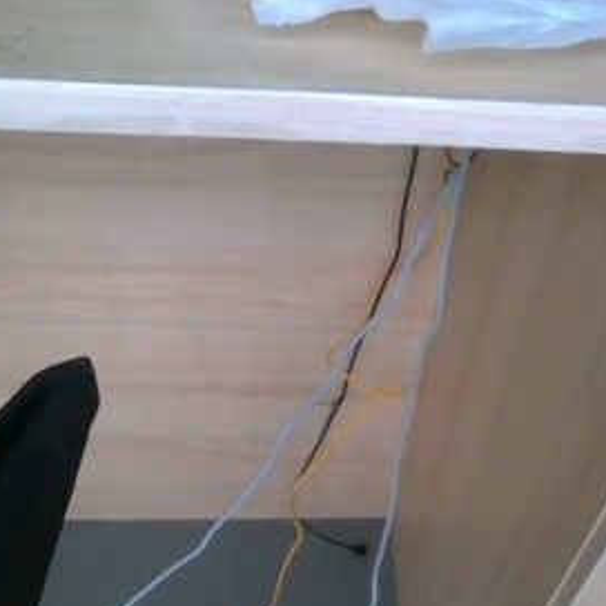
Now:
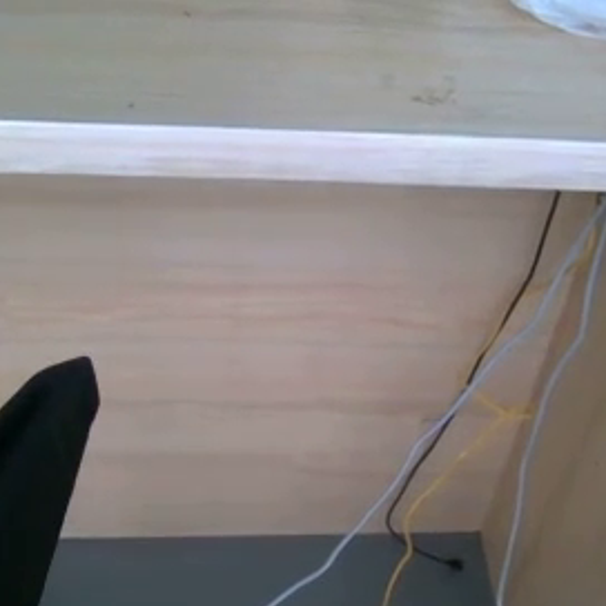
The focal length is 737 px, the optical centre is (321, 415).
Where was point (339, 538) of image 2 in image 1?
[244, 522]
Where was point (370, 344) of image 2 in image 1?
[248, 325]
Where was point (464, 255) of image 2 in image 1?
[327, 235]
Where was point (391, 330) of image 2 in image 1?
[266, 312]
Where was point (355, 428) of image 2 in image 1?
[246, 411]
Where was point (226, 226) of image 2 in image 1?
[85, 205]
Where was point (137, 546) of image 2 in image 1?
hidden
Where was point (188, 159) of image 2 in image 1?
out of view
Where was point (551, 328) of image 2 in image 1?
[423, 310]
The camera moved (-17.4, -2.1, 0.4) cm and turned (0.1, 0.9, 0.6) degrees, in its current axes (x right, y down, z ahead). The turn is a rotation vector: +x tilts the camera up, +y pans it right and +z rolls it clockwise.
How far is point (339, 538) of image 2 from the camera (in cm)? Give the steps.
Match in image 1: (244, 522)
Lens distortion: small
Without the rotation = (244, 522) rotated by (-0.1, -0.9, -0.6) degrees = (233, 524)
Parallax in x = 233 − 339 = -106 px
Pixels from centre = 233 − 321 = -88 px
Depth = (focal length × move right − pixels from centre × move ahead) ÷ parallax = (737 × (-17.4) − (-88) × 0.4) ÷ (-106) = (-12823.8 − (-35.2)) ÷ (-106) = -12788.6 ÷ (-106) = 120.6 cm
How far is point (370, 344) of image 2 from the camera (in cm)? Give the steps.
Match in image 1: (248, 325)
Lens distortion: small
Without the rotation = (248, 325) rotated by (-0.1, -0.9, -0.6) degrees = (235, 327)
Parallax in x = 235 − 370 = -135 px
Pixels from centre = 235 − 321 = -86 px
Depth = (focal length × move right − pixels from centre × move ahead) ÷ parallax = (737 × (-17.4) − (-86) × 0.4) ÷ (-135) = (-12823.8 − (-34.4)) ÷ (-135) = -12789.4 ÷ (-135) = 94.7 cm
